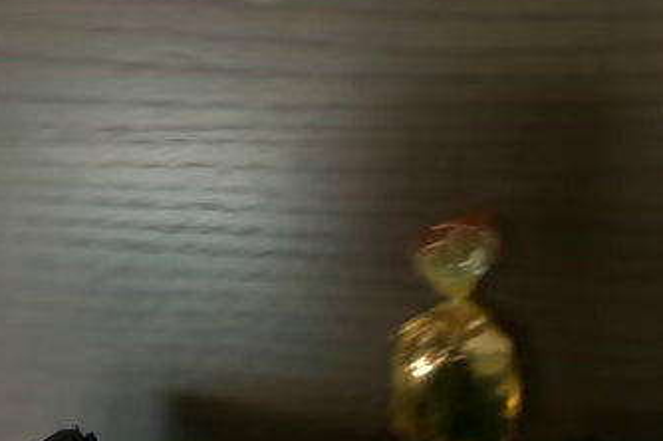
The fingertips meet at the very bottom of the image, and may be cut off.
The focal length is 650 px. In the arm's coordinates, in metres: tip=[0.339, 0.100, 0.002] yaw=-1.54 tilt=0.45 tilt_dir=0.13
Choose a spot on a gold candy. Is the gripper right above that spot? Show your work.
Gold candy: pixel (453, 380)
Spot straight below the gripper: (342, 408)
Error right in the picture ≈ 0.018 m
Error up in the picture ≈ 0.007 m
Picture right, in the arm's axes = (cos(yaw), sin(yaw)) = (cos(-1.54), sin(-1.54)) = (0.031, -1.000)
Picture up, in the arm's axes = (-sin(yaw), cos(yaw)) = (1.000, 0.031)
Move = error right × picture right + error up × picture up = 0.018 × (0.031, -1.000) + 0.007 × (1.000, 0.031) = (0.008, -0.018) m
New position = tip + move = (0.339, 0.100) + (0.008, -0.018) = (0.347, 0.082) m
Distance to move = √(0.008² + (-0.018)²) = 0.01970 m
Lined up (within 0.02 m)? 0.01970 < 0.02, so yes
